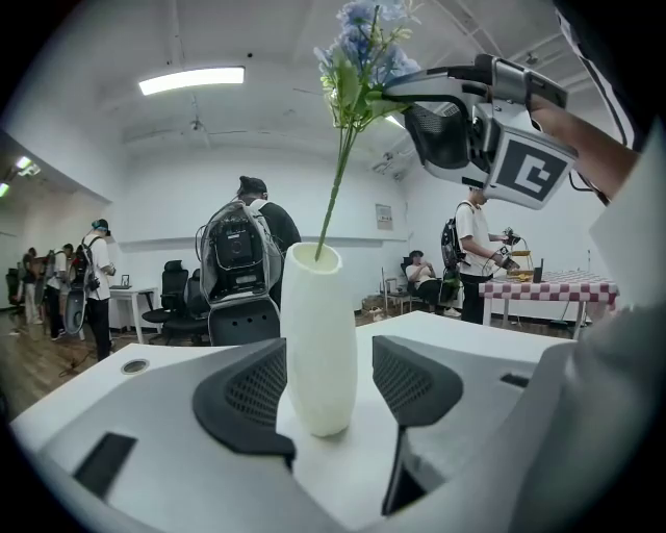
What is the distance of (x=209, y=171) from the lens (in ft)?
6.239

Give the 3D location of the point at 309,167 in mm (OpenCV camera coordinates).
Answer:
(-395, -1736, 2516)

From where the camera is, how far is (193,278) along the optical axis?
1685 mm

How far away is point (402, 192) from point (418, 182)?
47.6 cm

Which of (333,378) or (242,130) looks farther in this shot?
(242,130)

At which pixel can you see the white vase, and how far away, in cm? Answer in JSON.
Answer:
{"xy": [318, 344], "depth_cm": 11.5}

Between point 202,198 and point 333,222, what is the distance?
2.162 meters

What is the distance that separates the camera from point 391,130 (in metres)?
2.139

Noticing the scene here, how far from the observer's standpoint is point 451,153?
3.97 inches

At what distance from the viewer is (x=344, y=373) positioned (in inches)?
4.59

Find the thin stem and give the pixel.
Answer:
(336, 177)

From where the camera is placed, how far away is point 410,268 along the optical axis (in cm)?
279.1

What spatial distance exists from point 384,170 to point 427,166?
3.630 meters

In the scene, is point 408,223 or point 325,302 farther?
point 408,223

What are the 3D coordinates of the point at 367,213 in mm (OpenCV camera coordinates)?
(699, -992, 2937)

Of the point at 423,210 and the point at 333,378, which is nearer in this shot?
the point at 333,378

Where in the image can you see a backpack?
(244, 250)

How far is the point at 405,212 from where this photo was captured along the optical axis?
10.903 ft

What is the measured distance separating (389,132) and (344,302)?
327.5 centimetres

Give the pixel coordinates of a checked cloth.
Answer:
(552, 286)

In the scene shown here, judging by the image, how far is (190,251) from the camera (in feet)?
6.170
